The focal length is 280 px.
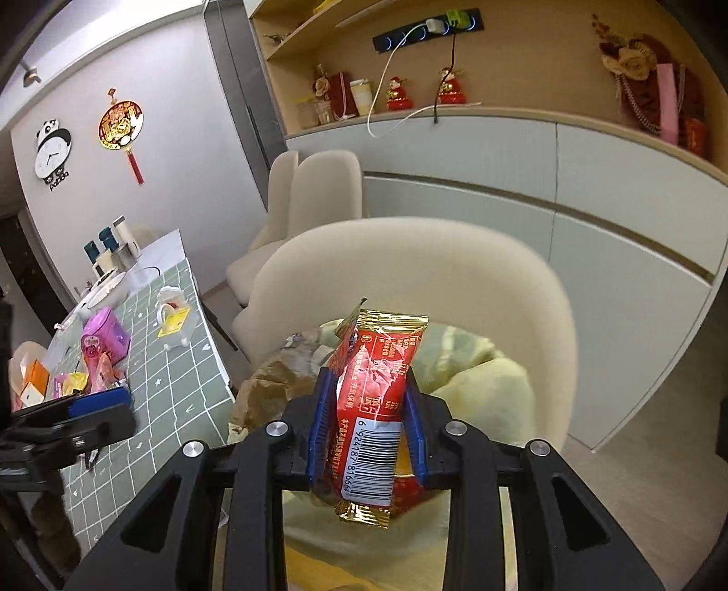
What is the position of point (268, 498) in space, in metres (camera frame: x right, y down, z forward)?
(-0.021, 0.042, 0.049)

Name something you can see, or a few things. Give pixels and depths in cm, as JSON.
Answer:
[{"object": "red snack wrapper", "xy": [377, 400], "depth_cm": 9.7}]

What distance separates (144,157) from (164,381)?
6.668ft

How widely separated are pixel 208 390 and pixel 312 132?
3.662 ft

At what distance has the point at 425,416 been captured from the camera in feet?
0.277

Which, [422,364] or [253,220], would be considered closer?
[422,364]

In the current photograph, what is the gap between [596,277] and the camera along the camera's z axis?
466mm

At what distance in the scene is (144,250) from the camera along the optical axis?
41.58 inches

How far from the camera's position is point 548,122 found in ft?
1.229

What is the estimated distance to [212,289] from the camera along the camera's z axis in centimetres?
216.3

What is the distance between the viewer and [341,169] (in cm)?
74.2

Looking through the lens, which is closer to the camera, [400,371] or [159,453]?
[400,371]

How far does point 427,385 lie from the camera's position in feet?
0.748

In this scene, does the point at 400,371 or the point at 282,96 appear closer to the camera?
the point at 400,371

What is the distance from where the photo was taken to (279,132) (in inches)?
50.37

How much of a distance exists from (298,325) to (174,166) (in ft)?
6.862

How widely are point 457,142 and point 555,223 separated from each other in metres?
0.303

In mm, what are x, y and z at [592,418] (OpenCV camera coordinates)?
(736, 363, 634)
